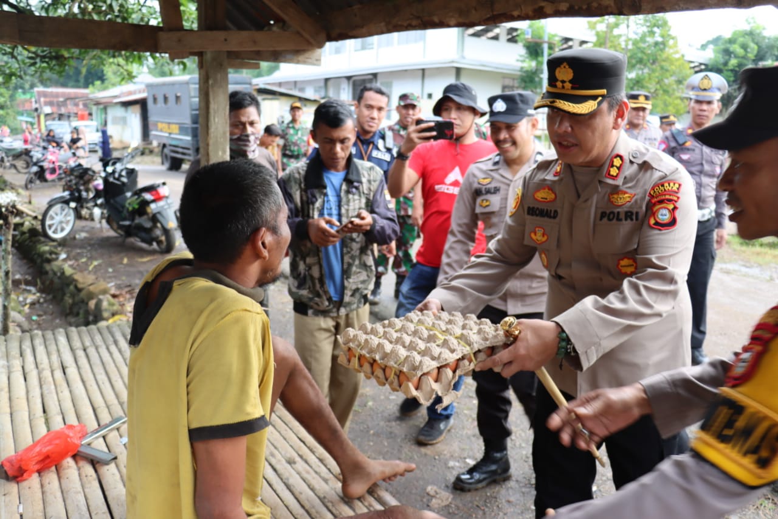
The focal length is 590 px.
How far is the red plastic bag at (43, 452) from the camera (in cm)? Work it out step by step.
Edge pixels: (0, 477), (86, 427)
Actual size ≈ 44.0 cm
Size in the image = sqrt((86 - 0)^2 + (477 - 427)^2) = 99 px
Distance = focal length * actual size / size in the image = 590 * 44.0 / 99 = 262.2 cm
